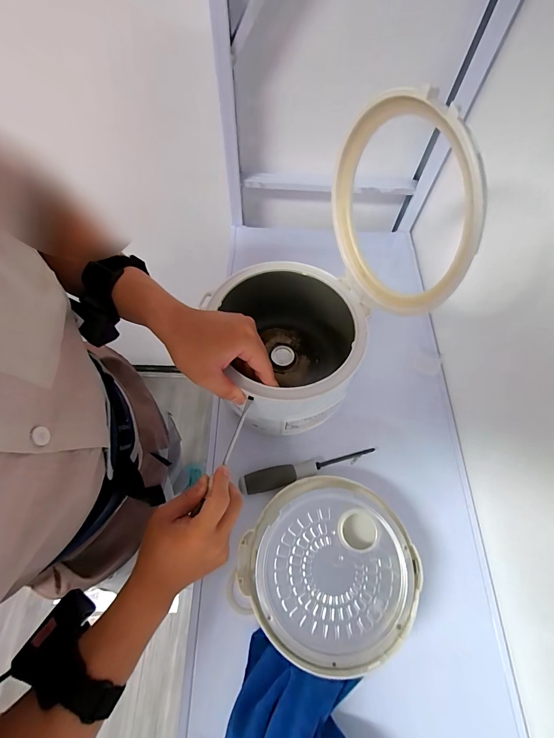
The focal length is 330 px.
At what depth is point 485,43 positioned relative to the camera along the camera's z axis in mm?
454

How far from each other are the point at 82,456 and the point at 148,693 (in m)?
1.35

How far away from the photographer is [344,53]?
0.47 meters

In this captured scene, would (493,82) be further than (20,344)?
Yes

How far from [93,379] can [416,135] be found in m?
0.69

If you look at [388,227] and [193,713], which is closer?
[193,713]

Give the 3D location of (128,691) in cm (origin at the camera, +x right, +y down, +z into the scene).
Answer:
(-52.2, 113.2, 115.5)

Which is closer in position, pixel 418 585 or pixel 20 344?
pixel 20 344

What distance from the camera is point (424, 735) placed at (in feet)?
1.25

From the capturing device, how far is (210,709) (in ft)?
1.28

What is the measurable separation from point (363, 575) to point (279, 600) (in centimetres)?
10.6

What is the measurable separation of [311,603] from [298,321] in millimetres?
387

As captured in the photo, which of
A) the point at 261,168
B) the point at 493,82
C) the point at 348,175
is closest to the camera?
the point at 348,175

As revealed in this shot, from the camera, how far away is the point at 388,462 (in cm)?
51.7

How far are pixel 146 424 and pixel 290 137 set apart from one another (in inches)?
22.64

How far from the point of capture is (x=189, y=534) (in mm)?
327

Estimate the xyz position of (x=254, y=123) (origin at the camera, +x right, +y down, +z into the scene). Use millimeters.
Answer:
(-41, -446, 598)

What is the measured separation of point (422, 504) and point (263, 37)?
72.4 centimetres

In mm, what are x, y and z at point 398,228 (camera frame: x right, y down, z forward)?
(277, -322, 752)

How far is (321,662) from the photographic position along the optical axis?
1.207 feet

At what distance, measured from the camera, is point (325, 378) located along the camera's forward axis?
0.38m

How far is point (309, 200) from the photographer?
29.57 inches

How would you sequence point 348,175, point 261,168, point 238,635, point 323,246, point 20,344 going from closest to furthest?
point 20,344
point 348,175
point 238,635
point 261,168
point 323,246
